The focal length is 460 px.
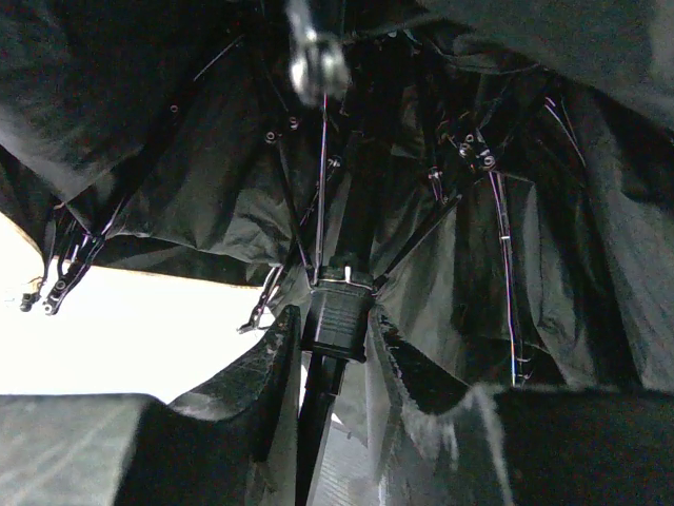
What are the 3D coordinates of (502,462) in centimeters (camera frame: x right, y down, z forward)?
(1.1, 1.4, 3.0)

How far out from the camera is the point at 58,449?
3.1 centimetres

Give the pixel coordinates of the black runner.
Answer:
(338, 317)

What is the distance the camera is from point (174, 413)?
3.3cm

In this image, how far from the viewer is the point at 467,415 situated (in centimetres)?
3.3

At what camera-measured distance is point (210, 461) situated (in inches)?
1.20

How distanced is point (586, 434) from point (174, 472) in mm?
28

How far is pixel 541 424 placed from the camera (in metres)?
0.032

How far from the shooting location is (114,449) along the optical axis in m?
0.031

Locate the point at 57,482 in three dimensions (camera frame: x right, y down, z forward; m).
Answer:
(-0.019, 0.015, 0.030)

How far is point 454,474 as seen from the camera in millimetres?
30

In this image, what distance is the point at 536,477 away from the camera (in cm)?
3.0
